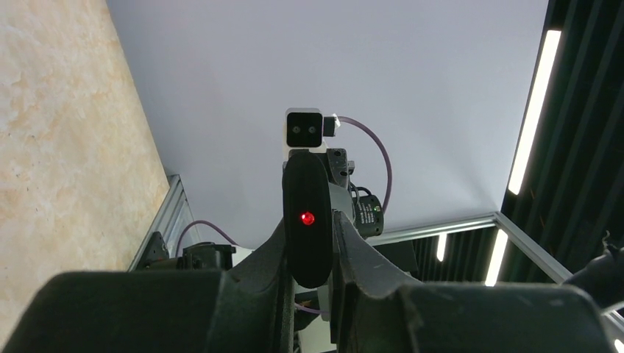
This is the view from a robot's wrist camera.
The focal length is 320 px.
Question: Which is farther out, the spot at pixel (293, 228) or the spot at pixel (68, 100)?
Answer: the spot at pixel (68, 100)

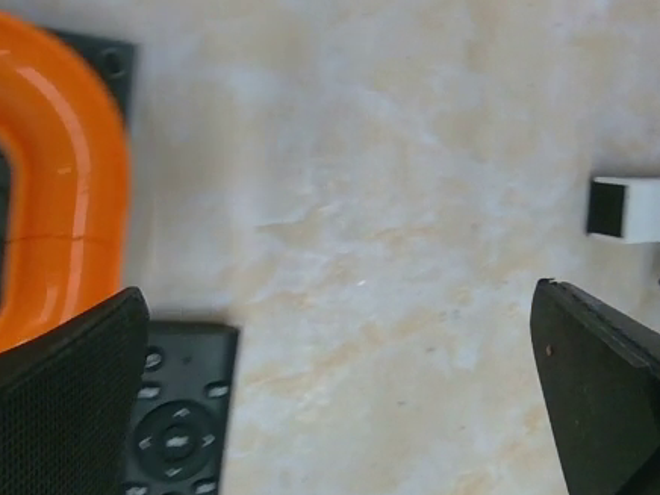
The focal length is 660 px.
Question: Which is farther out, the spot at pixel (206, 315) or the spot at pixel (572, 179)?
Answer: the spot at pixel (572, 179)

